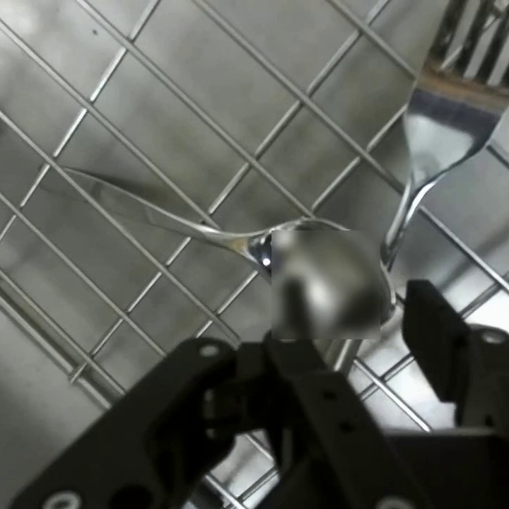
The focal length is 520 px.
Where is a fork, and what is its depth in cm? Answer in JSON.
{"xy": [439, 119], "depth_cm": 15.0}
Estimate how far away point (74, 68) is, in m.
0.204
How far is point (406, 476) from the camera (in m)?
0.075
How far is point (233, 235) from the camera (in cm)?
19.3
